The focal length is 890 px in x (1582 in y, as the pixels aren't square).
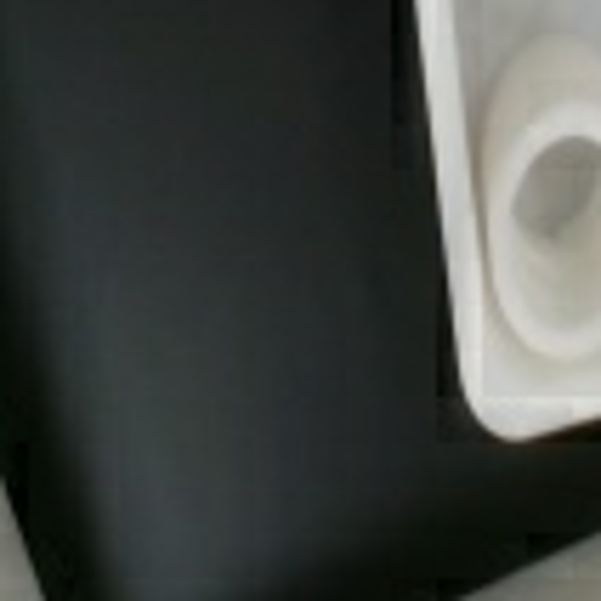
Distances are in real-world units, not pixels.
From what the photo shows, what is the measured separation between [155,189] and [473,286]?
0.264 ft

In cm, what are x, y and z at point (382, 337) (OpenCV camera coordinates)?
(2.1, 0.5, 22.4)

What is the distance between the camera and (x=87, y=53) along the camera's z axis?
212mm

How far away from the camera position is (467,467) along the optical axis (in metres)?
0.23

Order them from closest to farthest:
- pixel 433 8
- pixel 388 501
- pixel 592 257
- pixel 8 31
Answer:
pixel 433 8 → pixel 592 257 → pixel 8 31 → pixel 388 501

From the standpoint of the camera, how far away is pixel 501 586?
23.8 cm

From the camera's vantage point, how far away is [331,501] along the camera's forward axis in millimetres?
238

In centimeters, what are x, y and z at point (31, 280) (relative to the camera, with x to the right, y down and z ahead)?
(-6.6, -0.3, 23.0)

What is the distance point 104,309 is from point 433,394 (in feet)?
0.27

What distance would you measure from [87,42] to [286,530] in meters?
0.09

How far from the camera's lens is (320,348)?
227 millimetres

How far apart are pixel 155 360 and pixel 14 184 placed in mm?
41

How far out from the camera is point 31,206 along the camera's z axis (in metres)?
0.22

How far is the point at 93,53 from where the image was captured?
0.21 meters

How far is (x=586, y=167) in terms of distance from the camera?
199 mm

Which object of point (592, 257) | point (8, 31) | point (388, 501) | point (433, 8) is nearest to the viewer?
point (433, 8)

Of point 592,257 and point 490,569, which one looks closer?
point 592,257

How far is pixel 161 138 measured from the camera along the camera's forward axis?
0.22 m

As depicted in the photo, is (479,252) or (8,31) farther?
(8,31)

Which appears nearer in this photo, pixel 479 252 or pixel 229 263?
pixel 479 252

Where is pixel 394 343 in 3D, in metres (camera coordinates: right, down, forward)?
(0.023, 0.006, 0.224)

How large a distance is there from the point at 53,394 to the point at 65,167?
1.43 inches
